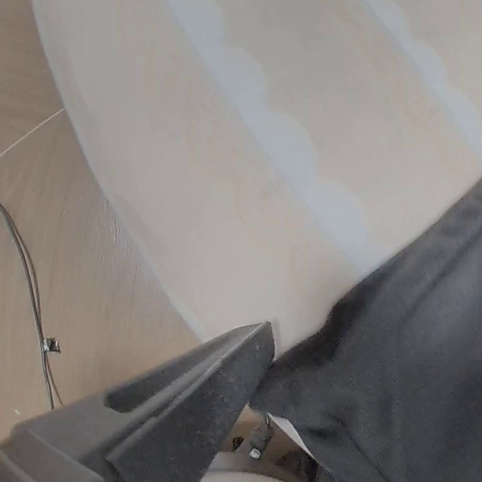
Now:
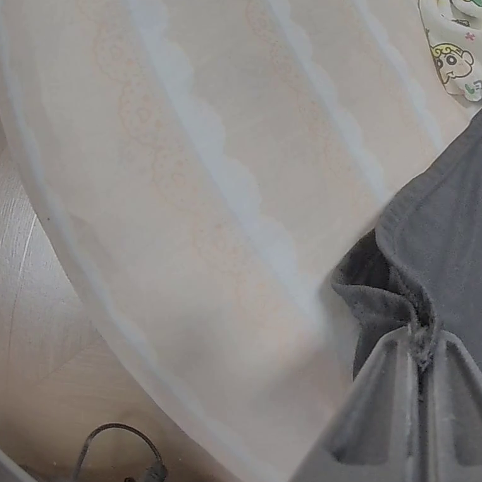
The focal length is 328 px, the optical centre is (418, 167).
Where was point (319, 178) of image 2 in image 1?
[392, 125]
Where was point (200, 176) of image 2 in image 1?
[241, 135]
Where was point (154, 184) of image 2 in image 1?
[188, 151]
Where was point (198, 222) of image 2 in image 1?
[240, 190]
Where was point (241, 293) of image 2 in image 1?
[296, 270]
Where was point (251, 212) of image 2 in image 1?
[305, 172]
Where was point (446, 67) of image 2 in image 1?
out of view
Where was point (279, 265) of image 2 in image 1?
[343, 235]
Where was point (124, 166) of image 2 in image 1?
[155, 135]
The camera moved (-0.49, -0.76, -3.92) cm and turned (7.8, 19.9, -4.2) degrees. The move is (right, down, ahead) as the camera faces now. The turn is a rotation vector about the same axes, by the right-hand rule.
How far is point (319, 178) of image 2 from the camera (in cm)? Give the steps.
In image 1: (392, 125)
Lens distortion: small
Without the rotation = (392, 125) rotated by (-7.8, -19.9, 4.2) degrees = (272, 162)
Shift in x = 272 - 319 = -47 px
Pixels from centre = 272 - 418 = -146 px
Depth = (focal length * move right - pixels from centre * move ahead) / shift = (328 * (-0.49) - (-146) * (-3.92)) / (-47) = (-160.72 - 572.32) / (-47) = -733.04 / (-47) = 15.6 cm
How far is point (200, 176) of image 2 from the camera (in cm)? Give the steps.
In image 1: (241, 135)
Lens distortion: too large to triangulate
Depth: about 11.8 cm
